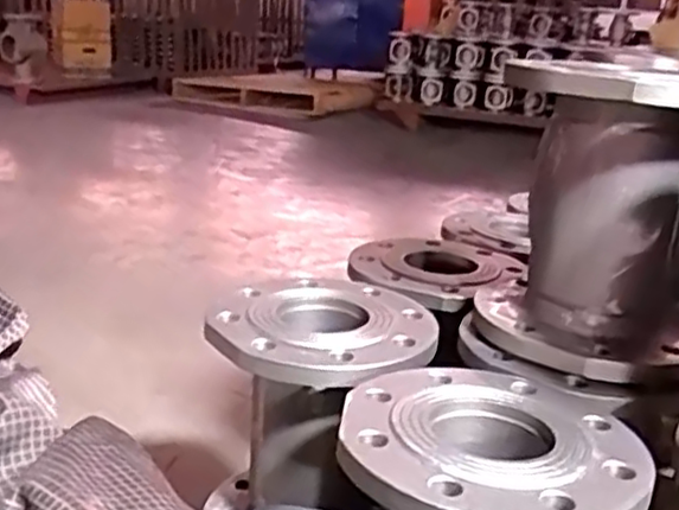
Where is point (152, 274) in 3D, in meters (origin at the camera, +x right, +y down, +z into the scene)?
(-0.442, 0.046, 1.854)

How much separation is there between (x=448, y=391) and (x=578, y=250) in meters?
0.155

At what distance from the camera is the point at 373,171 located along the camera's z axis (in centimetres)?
285.4

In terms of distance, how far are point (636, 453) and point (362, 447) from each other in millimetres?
169

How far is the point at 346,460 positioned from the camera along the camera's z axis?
0.460 meters

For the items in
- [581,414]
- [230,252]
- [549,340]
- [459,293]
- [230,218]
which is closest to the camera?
[581,414]

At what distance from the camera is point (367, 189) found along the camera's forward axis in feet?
9.341

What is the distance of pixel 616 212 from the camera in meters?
0.579

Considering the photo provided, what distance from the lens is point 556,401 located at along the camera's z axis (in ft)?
1.798

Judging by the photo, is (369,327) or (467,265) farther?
(467,265)

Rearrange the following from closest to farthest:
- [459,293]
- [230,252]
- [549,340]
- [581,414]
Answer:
[581,414] → [549,340] → [459,293] → [230,252]

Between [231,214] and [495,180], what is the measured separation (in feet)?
3.448

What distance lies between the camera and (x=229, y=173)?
8.755ft

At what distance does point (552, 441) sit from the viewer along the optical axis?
1.631 feet

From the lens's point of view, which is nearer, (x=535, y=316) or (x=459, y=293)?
(x=535, y=316)

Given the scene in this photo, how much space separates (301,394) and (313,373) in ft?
0.207

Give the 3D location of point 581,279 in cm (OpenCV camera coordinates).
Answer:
(18.8, 1.9, 60.9)

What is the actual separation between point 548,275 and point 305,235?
151.3cm

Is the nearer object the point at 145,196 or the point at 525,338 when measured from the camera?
the point at 525,338

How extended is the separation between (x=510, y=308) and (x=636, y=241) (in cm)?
12.6

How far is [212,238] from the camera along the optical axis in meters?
2.078

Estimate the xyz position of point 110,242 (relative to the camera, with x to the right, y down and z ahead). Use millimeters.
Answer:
(-560, -30, 1924)

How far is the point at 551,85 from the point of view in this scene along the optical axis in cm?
53.4
